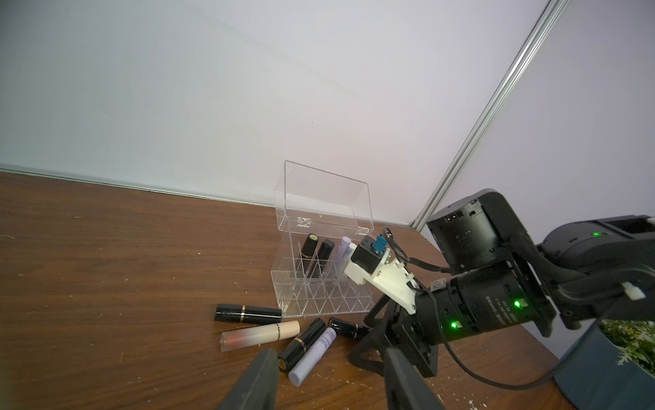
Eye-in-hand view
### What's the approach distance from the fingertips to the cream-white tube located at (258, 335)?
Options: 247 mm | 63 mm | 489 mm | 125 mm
125 mm

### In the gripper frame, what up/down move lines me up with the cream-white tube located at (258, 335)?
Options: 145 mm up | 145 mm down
145 mm down

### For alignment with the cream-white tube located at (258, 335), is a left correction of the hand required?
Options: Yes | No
Yes

